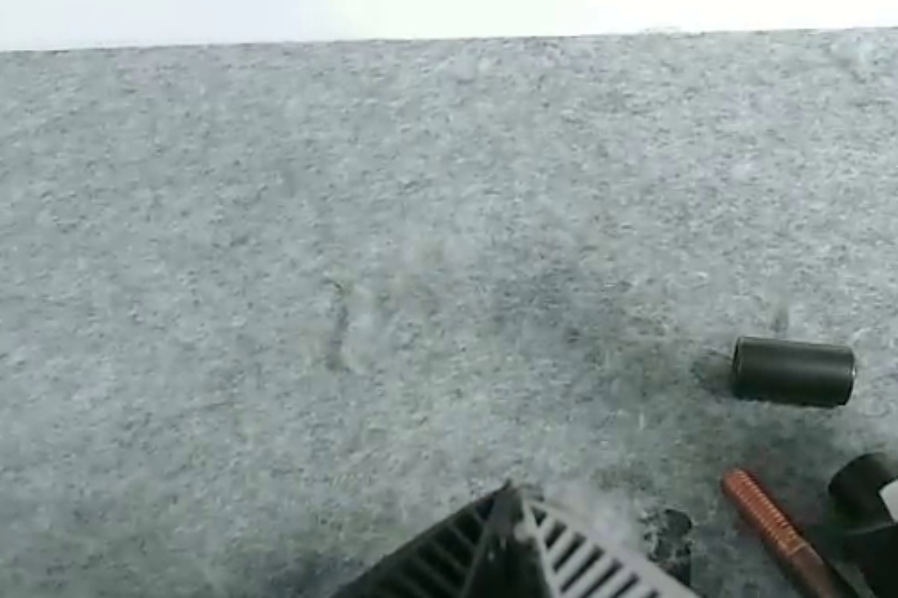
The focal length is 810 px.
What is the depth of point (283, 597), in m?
0.21
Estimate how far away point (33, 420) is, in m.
0.25
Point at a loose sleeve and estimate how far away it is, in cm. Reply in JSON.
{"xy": [792, 373], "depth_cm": 23.9}
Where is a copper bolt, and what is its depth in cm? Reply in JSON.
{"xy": [826, 584], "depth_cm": 19.9}
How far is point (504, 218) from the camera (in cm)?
31.2
